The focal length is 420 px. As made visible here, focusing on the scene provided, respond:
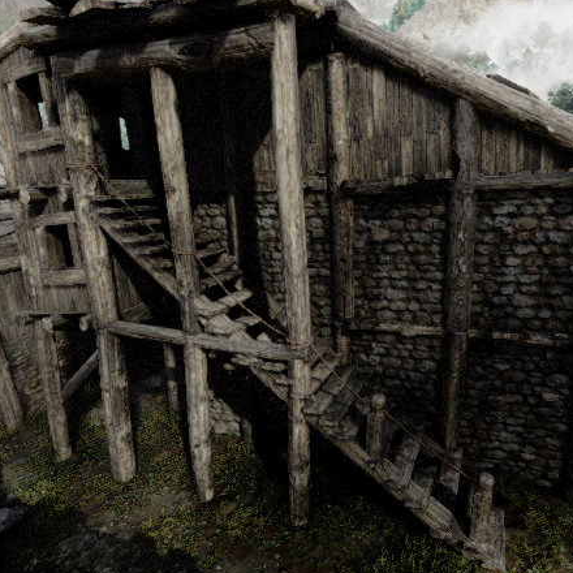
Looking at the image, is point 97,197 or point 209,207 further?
point 209,207

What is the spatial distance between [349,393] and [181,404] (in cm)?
569

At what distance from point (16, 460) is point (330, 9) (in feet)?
43.7

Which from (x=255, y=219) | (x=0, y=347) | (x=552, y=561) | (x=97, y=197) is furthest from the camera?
(x=0, y=347)

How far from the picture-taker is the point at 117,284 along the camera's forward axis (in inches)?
376

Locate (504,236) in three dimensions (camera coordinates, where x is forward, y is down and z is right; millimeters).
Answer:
(7671, -904, 4075)

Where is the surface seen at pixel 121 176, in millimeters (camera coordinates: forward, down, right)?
(12521, -3047, -4638)

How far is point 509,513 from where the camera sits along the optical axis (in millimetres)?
7683

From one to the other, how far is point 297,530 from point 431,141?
808 cm

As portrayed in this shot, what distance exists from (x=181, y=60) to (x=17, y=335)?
10709 mm

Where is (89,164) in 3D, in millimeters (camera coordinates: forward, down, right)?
(8720, -2335, -3847)

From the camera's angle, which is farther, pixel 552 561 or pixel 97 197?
pixel 97 197

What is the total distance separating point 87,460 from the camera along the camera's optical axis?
11070 mm

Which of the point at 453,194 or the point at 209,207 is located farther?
the point at 209,207

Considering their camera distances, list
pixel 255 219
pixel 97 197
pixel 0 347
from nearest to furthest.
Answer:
pixel 97 197, pixel 255 219, pixel 0 347

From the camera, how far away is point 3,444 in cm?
1257

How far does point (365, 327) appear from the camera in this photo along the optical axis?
8.84 meters

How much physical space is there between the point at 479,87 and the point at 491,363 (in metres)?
5.06

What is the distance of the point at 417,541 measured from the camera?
7328 mm

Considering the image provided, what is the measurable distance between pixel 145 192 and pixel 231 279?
9.23ft

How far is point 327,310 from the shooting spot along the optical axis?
948 cm

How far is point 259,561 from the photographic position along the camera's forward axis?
24.6 feet

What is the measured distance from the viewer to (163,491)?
9664 millimetres
